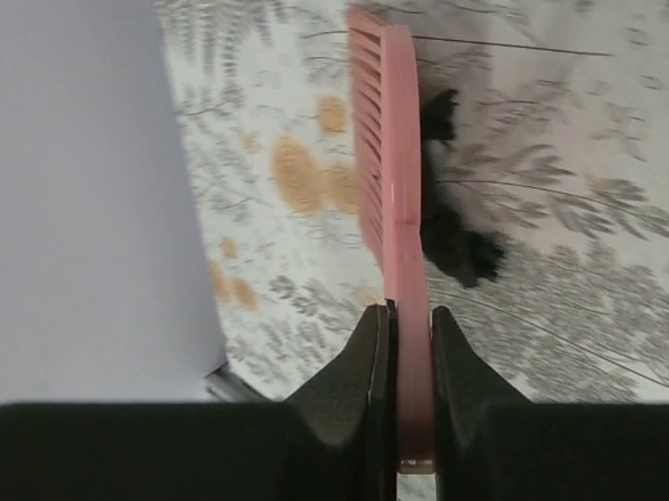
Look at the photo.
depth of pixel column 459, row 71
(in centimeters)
about 21.9 cm

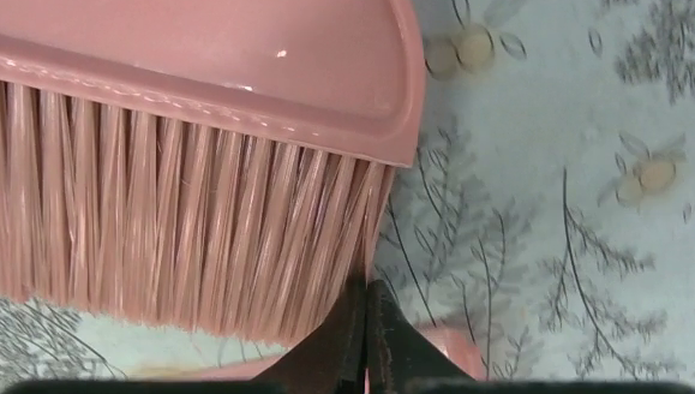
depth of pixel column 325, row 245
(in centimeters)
about 13.8 cm

